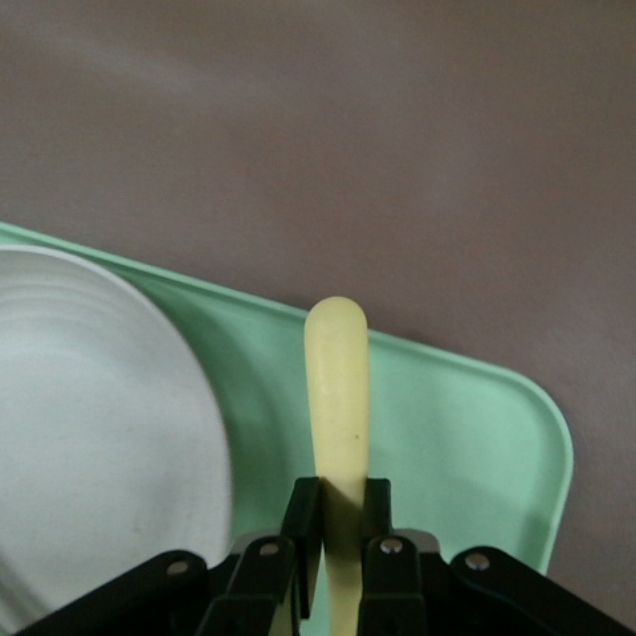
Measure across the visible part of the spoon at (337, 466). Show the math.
Actual size ~ 1.6 cm
Endpoints: (315, 467), (367, 465)
Apparent size = sqrt((367 - 315)**2 + (467 - 465)**2) = 52 px
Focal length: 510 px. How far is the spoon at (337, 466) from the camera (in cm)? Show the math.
Depth = focal length * actual size / apparent size = 510 * 1.6 / 52 = 15.7 cm
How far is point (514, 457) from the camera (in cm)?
20.4
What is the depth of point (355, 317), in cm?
16.0
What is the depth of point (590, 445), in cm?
20.7
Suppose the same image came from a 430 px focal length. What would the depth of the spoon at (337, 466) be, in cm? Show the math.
Depth = focal length * actual size / apparent size = 430 * 1.6 / 52 = 13.2 cm
